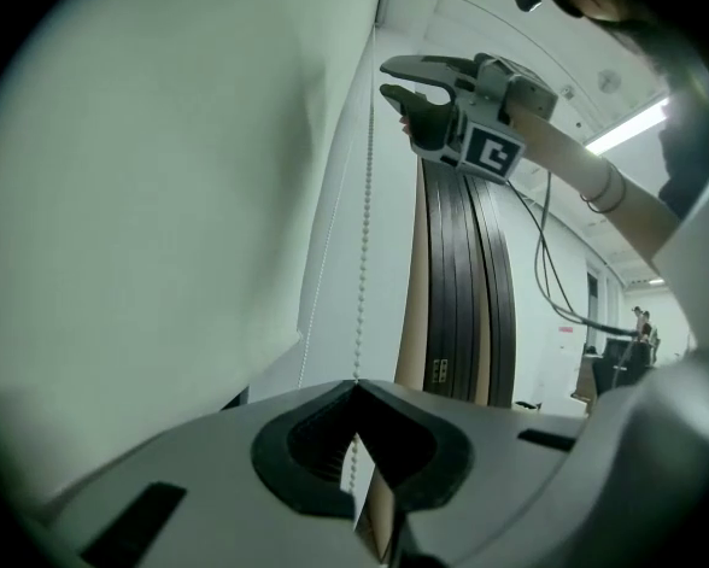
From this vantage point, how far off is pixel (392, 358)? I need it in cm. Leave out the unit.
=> 29.7
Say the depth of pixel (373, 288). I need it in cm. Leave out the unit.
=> 30.5
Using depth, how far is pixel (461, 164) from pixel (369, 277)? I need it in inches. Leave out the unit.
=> 8.2
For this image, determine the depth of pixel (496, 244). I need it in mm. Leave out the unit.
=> 557
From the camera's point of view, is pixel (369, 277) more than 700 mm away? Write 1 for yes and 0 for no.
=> 0
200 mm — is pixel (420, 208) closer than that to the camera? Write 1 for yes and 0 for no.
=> 0
